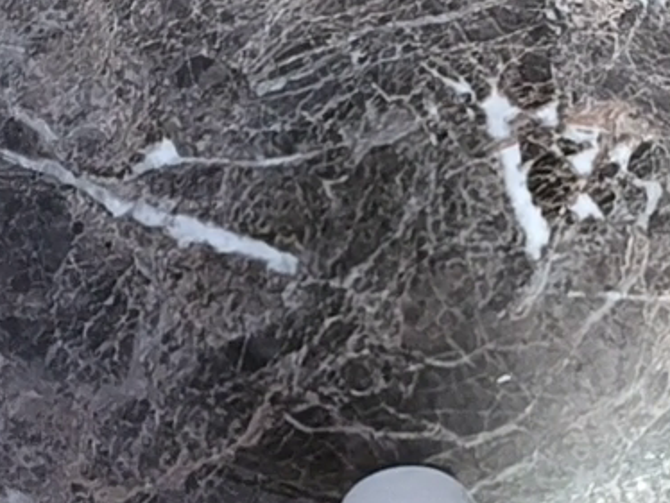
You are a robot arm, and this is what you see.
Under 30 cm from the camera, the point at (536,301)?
yes
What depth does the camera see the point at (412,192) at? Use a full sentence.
From the look of it, the point at (412,192) is 14 cm from the camera.
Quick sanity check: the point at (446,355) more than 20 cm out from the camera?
no
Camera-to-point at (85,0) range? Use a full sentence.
From the look of it, the point at (85,0) is 14 cm from the camera.
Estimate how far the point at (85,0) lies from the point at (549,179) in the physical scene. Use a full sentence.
The point at (85,0) lies at a distance from the point at (549,179) of about 13 cm.
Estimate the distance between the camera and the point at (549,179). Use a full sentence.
The point at (549,179) lies at roughly 13 cm from the camera.
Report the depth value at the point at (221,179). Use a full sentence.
The distance from the camera to the point at (221,179) is 14 cm.
